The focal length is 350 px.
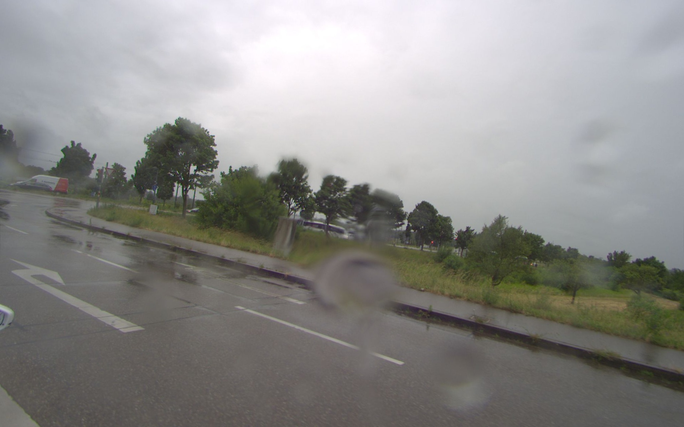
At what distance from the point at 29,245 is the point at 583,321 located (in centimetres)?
1349

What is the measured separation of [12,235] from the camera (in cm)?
993

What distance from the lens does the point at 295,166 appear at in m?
49.5

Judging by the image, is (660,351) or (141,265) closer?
(660,351)

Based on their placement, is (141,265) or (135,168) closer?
(141,265)

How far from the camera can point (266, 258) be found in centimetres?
1209

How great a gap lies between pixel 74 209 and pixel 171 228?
12.8m

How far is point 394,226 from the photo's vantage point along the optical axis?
68.1m

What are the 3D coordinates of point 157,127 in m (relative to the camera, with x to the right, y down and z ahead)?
(-17.63, -8.70, 33.28)

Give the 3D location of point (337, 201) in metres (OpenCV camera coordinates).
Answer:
(-0.86, -3.09, 53.50)

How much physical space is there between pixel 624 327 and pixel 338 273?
715 centimetres

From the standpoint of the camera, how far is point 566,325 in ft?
26.1

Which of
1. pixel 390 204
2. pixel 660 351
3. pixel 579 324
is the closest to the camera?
pixel 660 351

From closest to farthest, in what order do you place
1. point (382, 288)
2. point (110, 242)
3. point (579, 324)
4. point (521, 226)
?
point (579, 324) → point (382, 288) → point (110, 242) → point (521, 226)

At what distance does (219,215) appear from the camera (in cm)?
2925

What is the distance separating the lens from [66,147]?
189ft

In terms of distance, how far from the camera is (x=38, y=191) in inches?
1628

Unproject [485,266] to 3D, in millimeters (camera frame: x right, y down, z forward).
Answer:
(14036, 4122, 34893)

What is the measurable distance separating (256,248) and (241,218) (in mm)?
16103

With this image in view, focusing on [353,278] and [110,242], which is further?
[110,242]

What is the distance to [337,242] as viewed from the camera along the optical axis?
5698 cm

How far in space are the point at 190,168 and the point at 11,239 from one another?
2850 centimetres

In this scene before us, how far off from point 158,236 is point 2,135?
198ft
